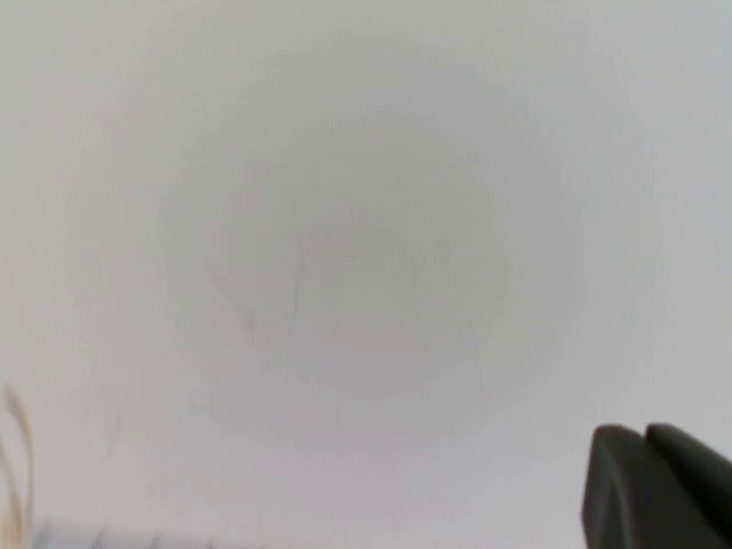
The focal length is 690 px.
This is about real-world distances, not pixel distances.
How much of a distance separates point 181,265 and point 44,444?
0.666 feet

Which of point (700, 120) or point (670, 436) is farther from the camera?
point (700, 120)

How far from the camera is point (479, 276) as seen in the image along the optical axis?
20.54 inches

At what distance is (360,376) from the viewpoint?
1.807ft

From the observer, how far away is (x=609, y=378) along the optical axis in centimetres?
52.9

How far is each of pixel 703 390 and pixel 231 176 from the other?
389 mm

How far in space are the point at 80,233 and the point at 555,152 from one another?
14.26 inches

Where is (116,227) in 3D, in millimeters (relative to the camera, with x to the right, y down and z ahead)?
(-191, -48, 537)

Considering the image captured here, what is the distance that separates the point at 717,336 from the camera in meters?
0.52

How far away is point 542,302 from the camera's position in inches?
20.55

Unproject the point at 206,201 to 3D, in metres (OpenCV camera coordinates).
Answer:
(-0.119, -0.067, 0.527)

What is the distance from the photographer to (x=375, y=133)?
50.4 centimetres

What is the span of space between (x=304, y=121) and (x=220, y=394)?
0.23 meters

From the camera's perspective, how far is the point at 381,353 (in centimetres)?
54.4

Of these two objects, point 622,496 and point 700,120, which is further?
point 700,120

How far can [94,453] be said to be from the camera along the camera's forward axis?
23.18 inches

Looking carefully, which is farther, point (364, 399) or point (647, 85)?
point (364, 399)

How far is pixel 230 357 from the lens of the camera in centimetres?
55.7

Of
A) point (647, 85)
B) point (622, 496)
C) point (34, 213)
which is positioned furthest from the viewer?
point (34, 213)

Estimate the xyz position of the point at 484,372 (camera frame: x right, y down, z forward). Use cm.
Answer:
(9.4, 6.4, 53.9)

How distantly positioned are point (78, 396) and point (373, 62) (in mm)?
358

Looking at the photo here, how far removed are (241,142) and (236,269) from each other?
9.7cm

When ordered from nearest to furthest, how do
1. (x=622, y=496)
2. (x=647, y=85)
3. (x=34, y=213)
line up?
(x=622, y=496) < (x=647, y=85) < (x=34, y=213)
